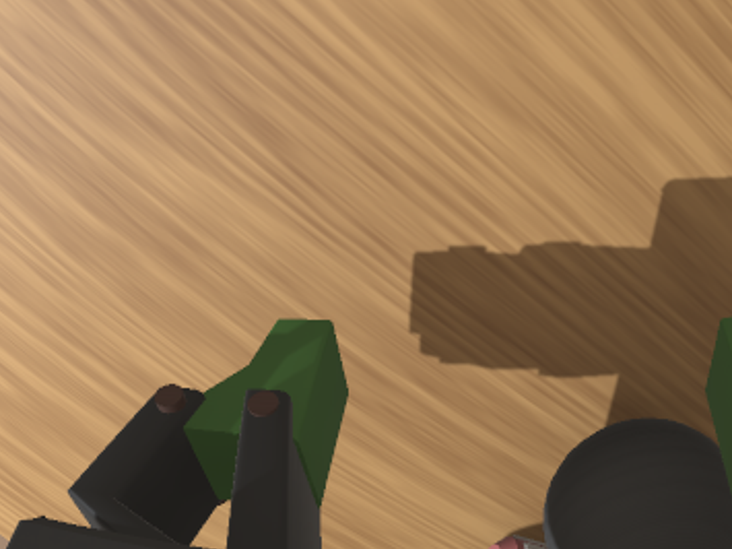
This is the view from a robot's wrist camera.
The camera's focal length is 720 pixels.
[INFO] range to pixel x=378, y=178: 12.9 cm
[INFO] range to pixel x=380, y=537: 17.7 cm
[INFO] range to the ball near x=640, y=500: 11.9 cm
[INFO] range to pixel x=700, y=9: 10.6 cm
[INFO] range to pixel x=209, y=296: 14.6 cm
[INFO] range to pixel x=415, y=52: 11.7 cm
